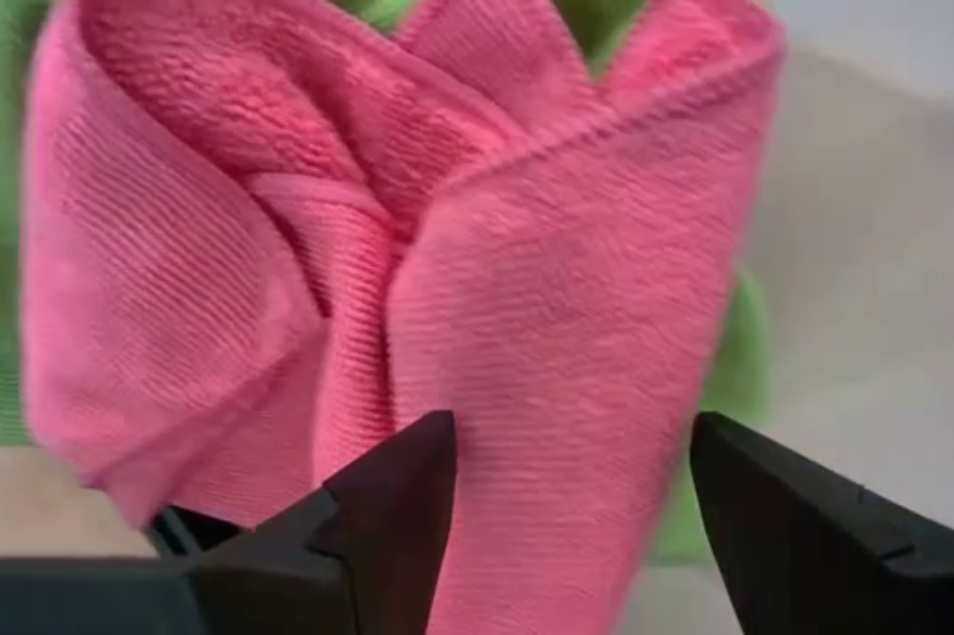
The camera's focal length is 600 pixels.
Q: Vertically, in the tool's frame, how far is it from the tool tip's line to the pink towel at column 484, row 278?
A: 3.0 cm up
Q: Relative to the gripper, how far over to the left or right is the pink towel?
A: 1.7 cm to the left
